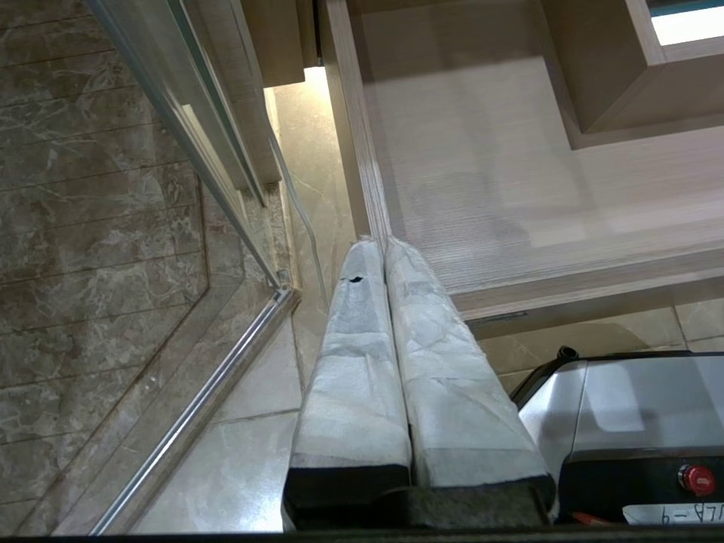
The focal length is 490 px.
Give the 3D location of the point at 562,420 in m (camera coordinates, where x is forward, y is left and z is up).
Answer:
(0.489, -0.194, -0.146)

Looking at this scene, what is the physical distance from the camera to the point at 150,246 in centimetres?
72.8

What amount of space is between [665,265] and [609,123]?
28.0 centimetres

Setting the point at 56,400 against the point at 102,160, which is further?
the point at 102,160

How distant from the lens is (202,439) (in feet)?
2.20

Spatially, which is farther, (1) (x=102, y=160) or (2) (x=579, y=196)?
(1) (x=102, y=160)

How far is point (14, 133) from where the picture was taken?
2.515ft

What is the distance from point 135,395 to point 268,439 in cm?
19.2

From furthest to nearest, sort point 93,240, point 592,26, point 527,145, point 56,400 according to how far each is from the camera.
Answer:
point 93,240, point 56,400, point 527,145, point 592,26

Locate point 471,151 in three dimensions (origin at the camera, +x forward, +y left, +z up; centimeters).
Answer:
(53.6, -11.5, 12.8)

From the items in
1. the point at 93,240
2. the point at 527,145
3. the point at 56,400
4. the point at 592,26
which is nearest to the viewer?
the point at 592,26

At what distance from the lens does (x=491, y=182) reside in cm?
52.9

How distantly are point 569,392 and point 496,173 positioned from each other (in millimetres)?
234

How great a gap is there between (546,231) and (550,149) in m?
0.09

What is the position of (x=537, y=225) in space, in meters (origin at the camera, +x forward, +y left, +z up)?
(0.520, -0.179, 0.047)

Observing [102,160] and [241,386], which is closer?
[241,386]

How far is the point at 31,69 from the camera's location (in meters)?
0.80

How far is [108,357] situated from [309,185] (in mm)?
393

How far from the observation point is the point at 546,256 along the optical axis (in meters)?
0.51

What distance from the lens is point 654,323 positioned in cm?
76.9

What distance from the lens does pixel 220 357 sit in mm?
680

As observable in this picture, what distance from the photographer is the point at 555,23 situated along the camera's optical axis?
54.9cm

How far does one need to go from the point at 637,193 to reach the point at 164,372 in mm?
621
